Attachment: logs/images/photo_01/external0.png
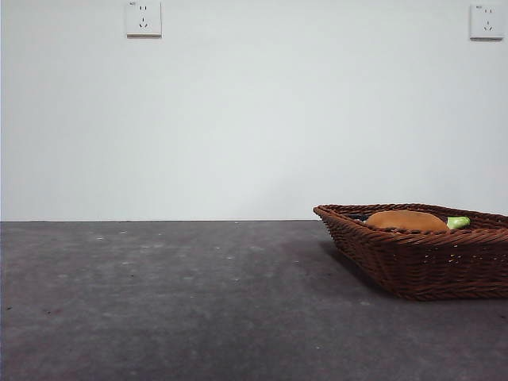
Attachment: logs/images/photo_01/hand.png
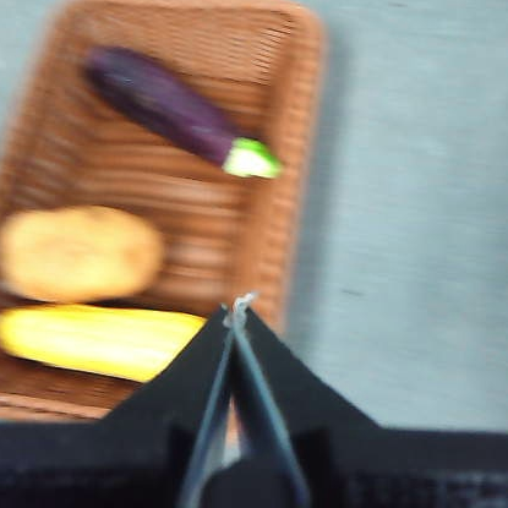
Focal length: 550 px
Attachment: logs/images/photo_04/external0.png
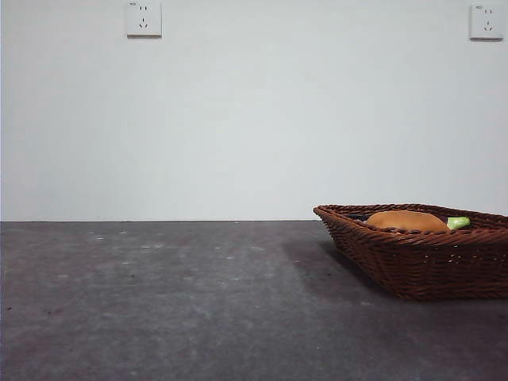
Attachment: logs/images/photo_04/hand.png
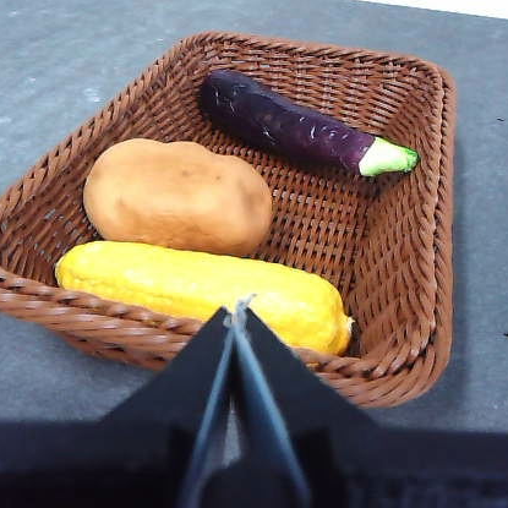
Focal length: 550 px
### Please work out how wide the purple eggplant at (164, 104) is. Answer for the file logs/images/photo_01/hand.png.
about 3.9 cm

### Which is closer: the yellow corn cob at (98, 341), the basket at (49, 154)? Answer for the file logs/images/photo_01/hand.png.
the yellow corn cob

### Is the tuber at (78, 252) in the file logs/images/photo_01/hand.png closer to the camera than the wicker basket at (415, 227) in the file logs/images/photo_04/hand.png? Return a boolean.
false

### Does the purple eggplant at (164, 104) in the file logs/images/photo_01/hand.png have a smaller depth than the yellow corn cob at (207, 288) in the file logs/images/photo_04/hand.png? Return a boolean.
false

